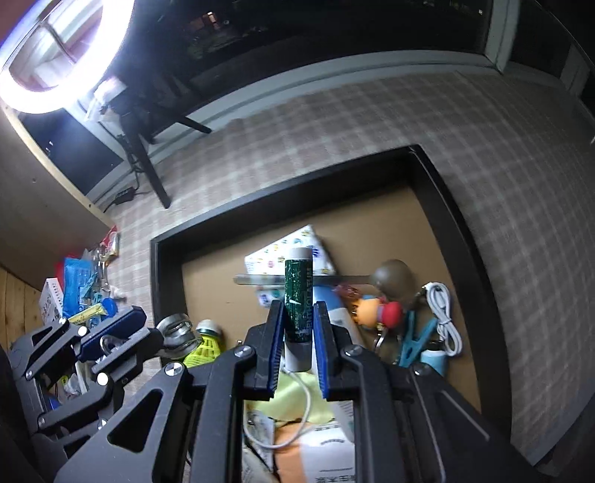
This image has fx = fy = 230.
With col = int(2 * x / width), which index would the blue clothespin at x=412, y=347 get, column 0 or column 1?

column 1

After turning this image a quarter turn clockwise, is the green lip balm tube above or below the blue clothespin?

above

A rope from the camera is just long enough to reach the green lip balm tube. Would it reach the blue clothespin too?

no

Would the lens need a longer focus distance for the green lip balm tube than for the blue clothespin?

no

